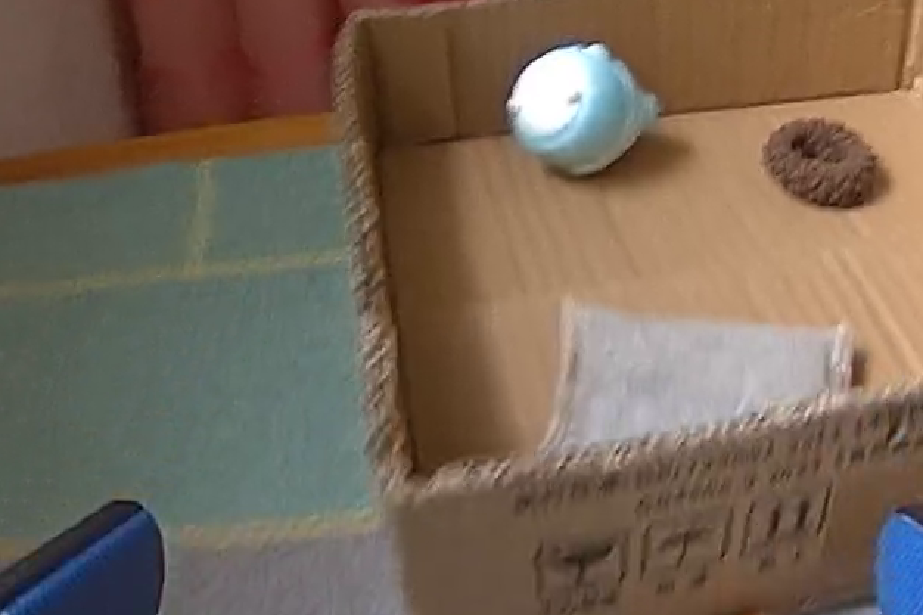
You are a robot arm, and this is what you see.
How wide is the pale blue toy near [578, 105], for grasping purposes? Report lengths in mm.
Something like 47 millimeters.
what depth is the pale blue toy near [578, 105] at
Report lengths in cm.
39.1 centimeters.
